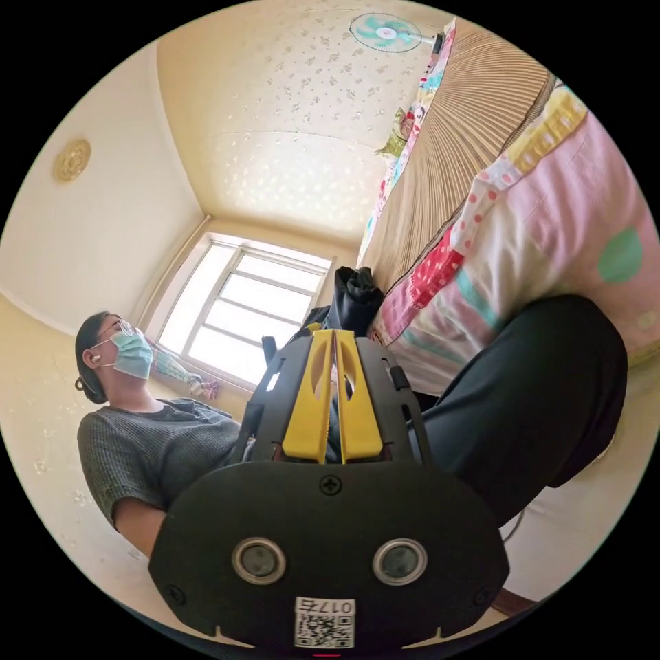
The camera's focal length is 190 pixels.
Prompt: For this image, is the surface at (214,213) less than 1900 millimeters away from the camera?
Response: no

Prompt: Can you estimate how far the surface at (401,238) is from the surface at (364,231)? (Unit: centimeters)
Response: 200.2 centimeters

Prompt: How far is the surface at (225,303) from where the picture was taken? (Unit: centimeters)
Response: 234.9 centimeters

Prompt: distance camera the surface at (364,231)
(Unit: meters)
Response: 2.146 meters

